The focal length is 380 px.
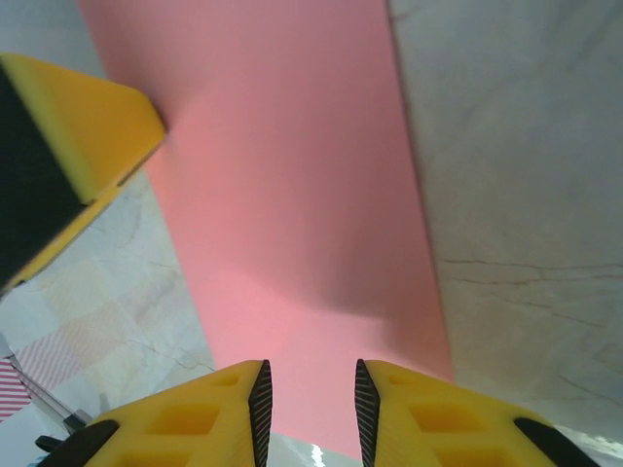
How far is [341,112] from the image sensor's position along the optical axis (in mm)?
82

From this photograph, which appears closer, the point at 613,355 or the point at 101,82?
the point at 613,355

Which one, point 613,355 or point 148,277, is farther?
point 148,277

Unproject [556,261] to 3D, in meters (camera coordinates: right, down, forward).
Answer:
(0.045, 0.005, 0.068)

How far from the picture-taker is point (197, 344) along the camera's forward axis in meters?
0.17

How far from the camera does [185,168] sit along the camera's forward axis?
12.2cm

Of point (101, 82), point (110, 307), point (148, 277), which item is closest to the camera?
point (101, 82)

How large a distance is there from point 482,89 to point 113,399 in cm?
32.3

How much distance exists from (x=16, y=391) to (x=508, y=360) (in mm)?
695

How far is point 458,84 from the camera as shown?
0.217ft

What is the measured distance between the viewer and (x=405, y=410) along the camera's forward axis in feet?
0.22

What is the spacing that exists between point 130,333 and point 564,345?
20.3 cm

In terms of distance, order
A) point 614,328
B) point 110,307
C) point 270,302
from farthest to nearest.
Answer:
point 110,307 > point 270,302 > point 614,328

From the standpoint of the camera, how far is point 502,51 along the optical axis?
6.1 cm

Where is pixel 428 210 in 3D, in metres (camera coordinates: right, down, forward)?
(0.025, -0.005, 0.079)

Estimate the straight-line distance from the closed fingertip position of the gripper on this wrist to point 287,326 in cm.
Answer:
3.1

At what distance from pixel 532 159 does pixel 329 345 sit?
0.07 m

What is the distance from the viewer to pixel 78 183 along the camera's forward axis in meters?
0.09

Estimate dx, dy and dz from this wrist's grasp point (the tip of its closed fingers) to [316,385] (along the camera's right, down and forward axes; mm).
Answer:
(2, 15, 33)

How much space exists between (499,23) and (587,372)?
0.07 meters

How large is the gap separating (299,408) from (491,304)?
0.09 meters

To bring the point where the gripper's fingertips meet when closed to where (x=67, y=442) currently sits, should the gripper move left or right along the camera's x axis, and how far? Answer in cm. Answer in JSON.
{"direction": "left", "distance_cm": 3.7}

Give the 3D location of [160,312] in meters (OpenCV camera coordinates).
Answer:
(-0.068, 0.036, 0.177)

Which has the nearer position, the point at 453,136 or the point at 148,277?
the point at 453,136

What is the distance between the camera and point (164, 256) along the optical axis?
152mm

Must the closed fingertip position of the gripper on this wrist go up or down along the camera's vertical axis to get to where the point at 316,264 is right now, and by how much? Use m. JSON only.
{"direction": "up", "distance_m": 0.027}

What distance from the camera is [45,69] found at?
0.276 ft
